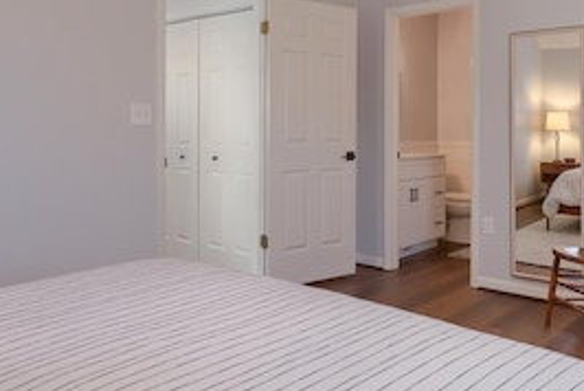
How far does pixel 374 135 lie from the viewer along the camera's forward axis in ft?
14.5

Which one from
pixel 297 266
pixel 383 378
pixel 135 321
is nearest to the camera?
pixel 383 378

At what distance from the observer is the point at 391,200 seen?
4.37m

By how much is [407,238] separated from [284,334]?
11.7 ft

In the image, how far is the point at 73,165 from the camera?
118 inches

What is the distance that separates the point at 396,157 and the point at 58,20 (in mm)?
2504

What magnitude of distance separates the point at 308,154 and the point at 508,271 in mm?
1576

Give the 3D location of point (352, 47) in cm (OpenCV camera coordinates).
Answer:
(47, -112, 415)

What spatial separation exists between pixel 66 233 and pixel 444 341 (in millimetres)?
2250

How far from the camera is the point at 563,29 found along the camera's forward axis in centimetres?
327

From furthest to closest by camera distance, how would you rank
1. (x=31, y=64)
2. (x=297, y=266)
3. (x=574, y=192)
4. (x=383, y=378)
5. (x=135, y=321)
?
(x=297, y=266), (x=574, y=192), (x=31, y=64), (x=135, y=321), (x=383, y=378)

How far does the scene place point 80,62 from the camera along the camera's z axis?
9.73 feet

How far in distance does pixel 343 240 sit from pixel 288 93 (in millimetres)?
1179

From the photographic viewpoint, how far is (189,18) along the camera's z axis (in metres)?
4.36

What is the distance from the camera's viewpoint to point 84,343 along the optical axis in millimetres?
1386

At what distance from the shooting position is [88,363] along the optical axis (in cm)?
127

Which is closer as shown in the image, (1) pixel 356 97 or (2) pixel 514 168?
(2) pixel 514 168

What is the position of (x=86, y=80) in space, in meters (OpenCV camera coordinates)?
(-1.02, -0.60, 3.00)

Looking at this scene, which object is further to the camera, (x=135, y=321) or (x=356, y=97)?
(x=356, y=97)

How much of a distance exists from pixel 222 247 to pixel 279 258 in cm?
54

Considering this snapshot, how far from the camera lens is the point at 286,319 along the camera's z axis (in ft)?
4.87

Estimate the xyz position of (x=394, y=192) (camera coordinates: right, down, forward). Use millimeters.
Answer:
(816, -40, 4359)

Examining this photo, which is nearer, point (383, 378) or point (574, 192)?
point (383, 378)
